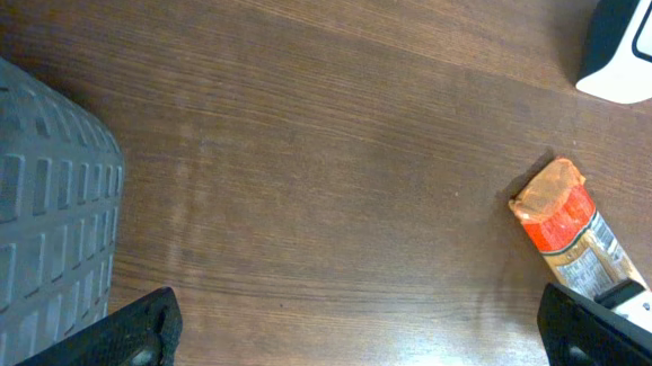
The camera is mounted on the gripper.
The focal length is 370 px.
the grey basket at x=61, y=158 left/right of gripper ... Left.
the grey basket at x=61, y=158 distance from lens ... 0.188 m.
